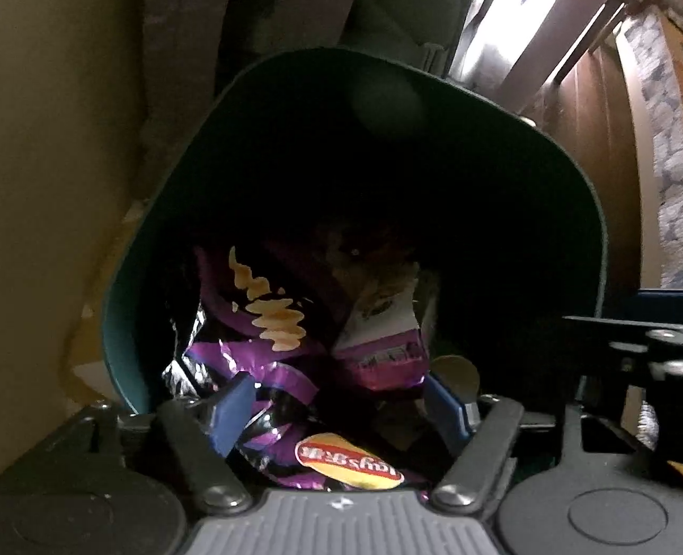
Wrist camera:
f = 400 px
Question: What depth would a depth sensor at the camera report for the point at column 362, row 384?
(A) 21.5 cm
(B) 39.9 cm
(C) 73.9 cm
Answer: A

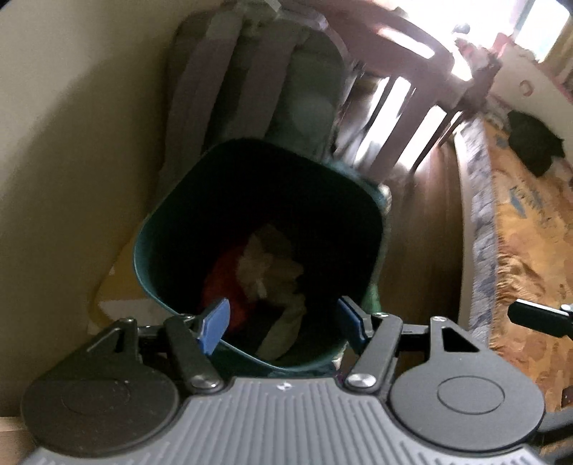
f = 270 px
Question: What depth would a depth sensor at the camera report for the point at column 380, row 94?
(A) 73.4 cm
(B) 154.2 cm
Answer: B

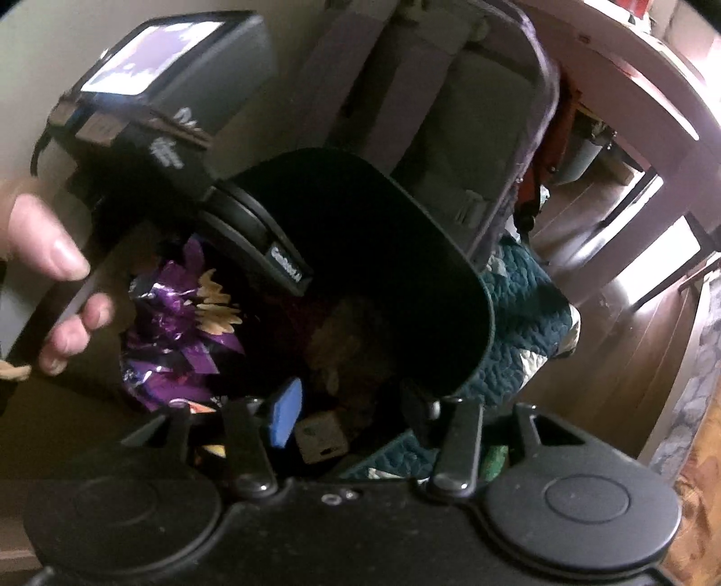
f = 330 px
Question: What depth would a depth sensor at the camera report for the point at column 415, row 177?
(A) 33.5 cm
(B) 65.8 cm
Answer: A

